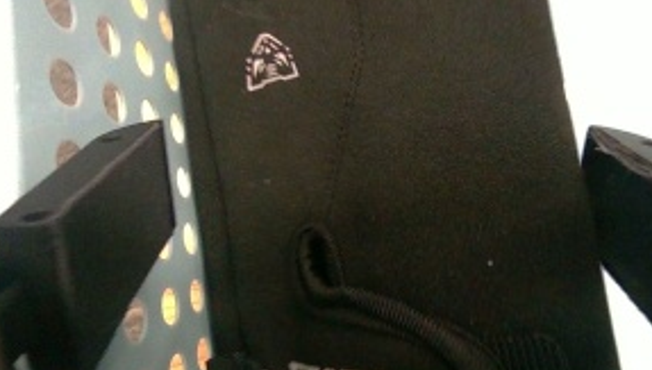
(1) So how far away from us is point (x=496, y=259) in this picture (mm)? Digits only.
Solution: 106
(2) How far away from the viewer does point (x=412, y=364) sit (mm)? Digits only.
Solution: 109
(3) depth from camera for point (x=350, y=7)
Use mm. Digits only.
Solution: 137
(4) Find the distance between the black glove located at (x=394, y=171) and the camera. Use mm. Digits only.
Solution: 118
